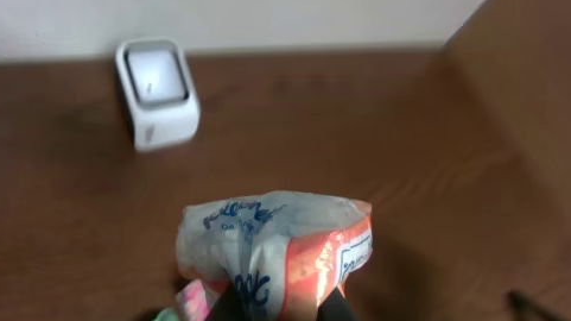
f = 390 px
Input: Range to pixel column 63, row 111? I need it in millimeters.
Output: 511 mm
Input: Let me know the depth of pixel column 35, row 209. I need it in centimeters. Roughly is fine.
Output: 44 cm
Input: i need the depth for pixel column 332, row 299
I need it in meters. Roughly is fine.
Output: 0.08 m
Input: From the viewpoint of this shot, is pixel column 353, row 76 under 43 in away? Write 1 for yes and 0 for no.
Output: 1
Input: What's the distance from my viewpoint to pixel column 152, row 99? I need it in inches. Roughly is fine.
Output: 20 in
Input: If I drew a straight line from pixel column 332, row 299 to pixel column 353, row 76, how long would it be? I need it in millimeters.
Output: 772 mm
